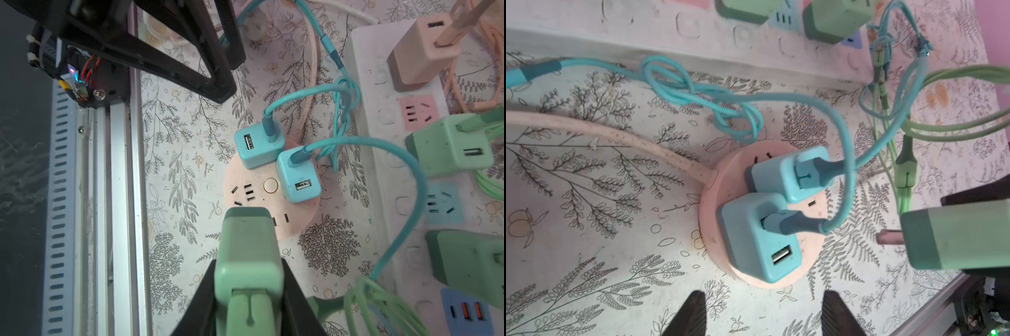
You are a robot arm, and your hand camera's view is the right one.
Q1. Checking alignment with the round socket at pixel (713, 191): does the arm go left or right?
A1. left

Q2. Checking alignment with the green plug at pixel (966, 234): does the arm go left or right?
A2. right

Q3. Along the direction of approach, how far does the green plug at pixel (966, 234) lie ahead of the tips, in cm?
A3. 3.0

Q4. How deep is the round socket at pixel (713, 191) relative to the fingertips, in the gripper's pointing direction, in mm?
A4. 91

